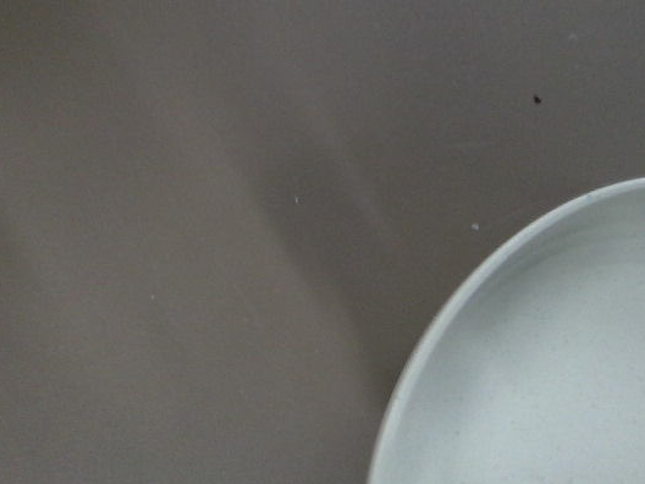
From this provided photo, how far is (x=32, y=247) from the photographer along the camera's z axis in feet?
0.602

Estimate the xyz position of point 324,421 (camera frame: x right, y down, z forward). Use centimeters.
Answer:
(0.1, 6.1, 19.3)

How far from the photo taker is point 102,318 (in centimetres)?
18.6

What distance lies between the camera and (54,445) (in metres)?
0.185

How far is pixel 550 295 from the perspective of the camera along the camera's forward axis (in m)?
0.177

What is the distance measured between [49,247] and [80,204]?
0.66 inches

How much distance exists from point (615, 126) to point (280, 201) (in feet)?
0.396

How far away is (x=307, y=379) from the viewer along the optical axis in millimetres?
192

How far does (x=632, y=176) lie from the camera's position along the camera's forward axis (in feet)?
0.657

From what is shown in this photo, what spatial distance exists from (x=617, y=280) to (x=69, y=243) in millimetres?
176

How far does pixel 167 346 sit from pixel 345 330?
5.9 cm

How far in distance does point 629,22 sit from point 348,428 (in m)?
0.172

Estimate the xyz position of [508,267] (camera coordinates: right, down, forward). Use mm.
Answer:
(57, 8, 175)

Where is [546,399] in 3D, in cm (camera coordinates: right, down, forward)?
(6.9, 4.8, 17.5)

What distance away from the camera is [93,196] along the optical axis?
0.606ft

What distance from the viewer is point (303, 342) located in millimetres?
192

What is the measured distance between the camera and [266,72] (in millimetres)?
189

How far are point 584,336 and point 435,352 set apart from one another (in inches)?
1.93
